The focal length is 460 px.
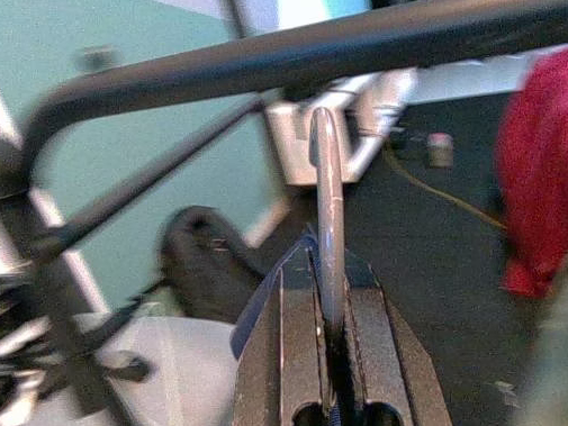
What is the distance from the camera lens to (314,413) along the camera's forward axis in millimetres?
67

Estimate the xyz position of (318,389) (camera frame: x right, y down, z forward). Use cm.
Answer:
(0.5, 2.6, 6.8)

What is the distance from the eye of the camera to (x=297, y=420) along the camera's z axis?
6.6cm

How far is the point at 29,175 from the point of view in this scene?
243 mm

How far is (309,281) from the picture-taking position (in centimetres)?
8.3

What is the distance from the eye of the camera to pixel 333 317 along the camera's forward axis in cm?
7.8

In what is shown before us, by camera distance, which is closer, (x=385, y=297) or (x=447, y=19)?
(x=385, y=297)

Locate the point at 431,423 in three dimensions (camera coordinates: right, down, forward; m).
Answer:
(0.021, 0.030, 0.065)

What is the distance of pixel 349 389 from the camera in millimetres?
72

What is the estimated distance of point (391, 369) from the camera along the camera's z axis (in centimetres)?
7.1

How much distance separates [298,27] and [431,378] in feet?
0.433

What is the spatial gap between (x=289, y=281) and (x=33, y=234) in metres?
0.218

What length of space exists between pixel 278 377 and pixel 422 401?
0.85 inches

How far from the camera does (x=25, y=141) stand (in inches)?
9.07

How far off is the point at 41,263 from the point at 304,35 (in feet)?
0.635

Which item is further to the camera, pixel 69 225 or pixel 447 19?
pixel 69 225

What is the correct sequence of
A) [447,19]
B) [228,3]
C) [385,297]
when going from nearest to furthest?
[385,297]
[447,19]
[228,3]

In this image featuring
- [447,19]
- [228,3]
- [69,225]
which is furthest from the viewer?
[228,3]

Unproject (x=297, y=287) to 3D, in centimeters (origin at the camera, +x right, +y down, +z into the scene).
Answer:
(0.2, 1.3, 8.2)

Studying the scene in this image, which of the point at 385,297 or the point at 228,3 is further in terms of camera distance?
the point at 228,3

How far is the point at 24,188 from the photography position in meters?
0.244

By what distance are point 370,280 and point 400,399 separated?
0.024 meters
